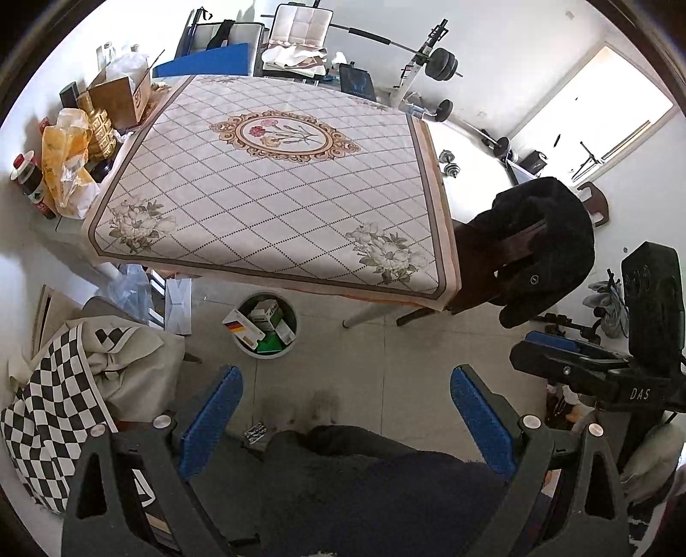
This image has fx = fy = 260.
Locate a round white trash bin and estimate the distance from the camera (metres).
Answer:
(267, 324), 0.906 m
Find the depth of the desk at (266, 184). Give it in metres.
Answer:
0.513
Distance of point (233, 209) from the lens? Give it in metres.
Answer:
0.471
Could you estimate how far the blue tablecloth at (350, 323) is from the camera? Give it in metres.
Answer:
can't see any blue tablecloth
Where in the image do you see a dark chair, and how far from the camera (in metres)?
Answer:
(506, 266), 1.064 m
